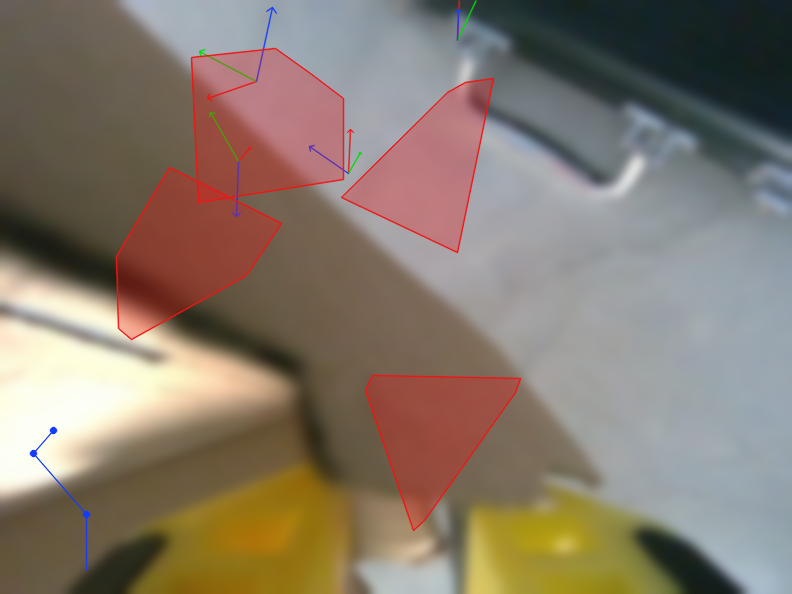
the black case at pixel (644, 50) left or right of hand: right
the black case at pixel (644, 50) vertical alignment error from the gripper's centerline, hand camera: up by 0.076 meters
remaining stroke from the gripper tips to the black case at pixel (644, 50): 0.129 meters
